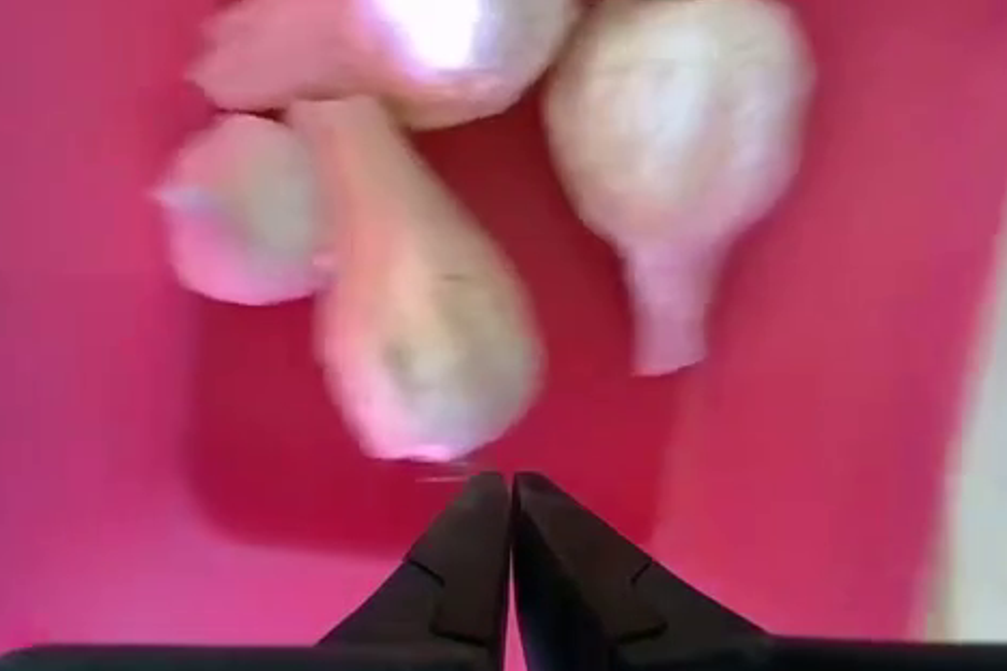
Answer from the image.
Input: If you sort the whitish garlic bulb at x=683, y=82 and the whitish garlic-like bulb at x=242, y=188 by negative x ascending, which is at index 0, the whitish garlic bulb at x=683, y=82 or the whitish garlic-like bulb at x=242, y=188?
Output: The whitish garlic bulb.
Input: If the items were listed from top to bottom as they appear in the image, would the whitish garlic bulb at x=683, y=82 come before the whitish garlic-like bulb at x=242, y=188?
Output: Yes.
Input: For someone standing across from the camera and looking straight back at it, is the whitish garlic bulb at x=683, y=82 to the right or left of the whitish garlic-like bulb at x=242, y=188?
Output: Left.
